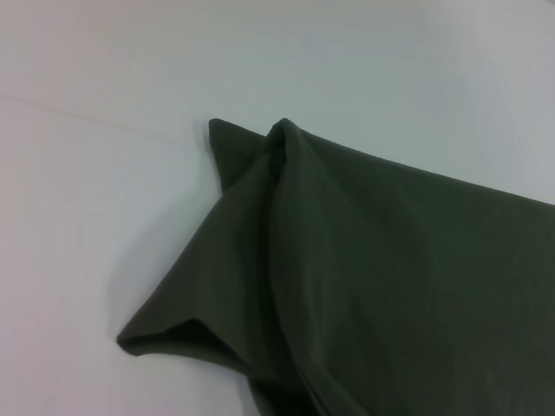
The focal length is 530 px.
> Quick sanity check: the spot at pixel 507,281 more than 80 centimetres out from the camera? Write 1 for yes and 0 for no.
0
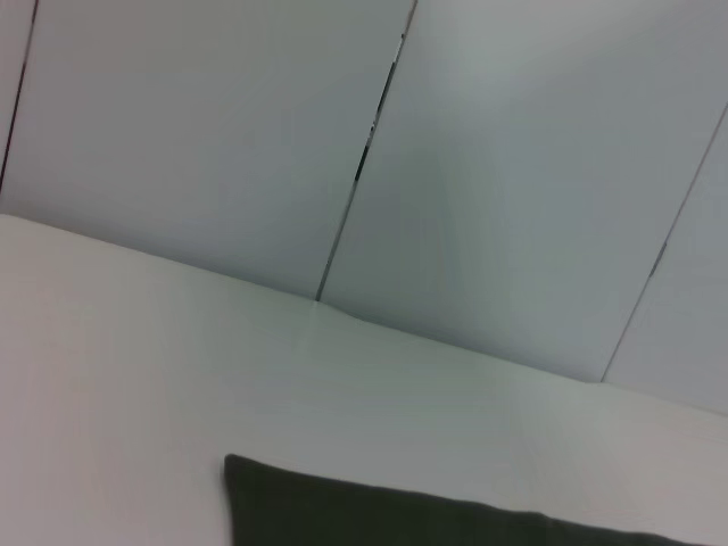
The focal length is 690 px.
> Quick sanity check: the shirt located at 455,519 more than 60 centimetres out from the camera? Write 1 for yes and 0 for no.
0
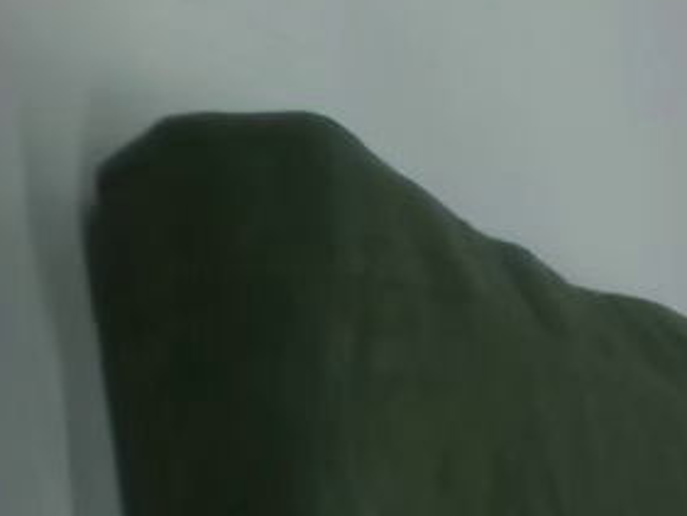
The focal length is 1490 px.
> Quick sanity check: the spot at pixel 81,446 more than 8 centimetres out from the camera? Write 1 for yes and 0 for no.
1
